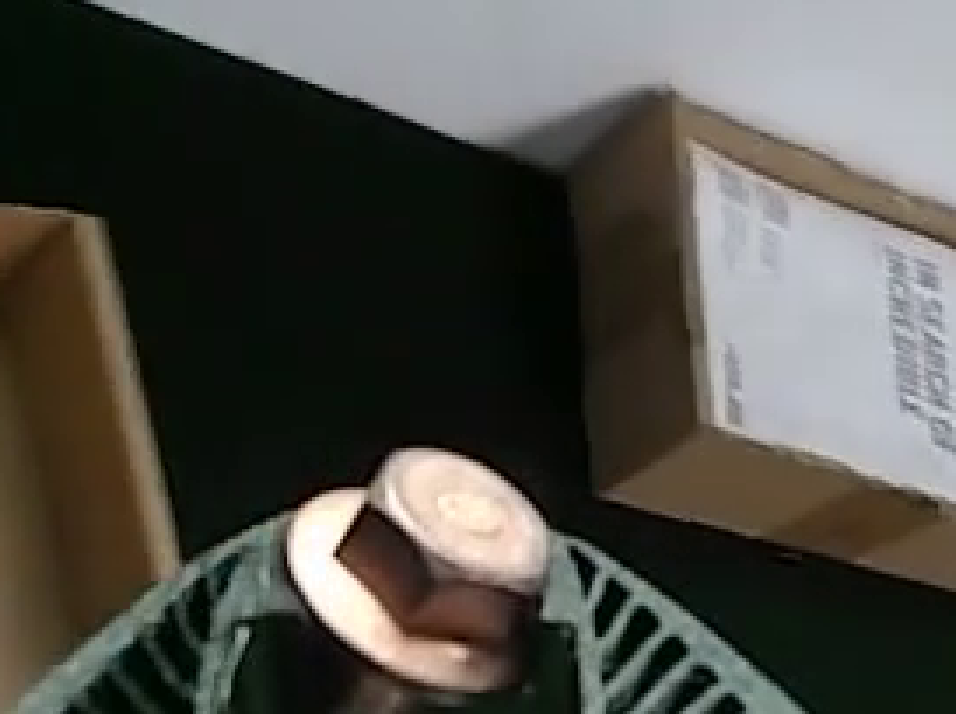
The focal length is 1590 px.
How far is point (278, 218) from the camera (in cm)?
40.7
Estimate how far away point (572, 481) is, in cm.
43.7
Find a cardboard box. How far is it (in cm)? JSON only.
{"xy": [667, 456], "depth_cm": 42.6}
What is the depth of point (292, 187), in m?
0.41
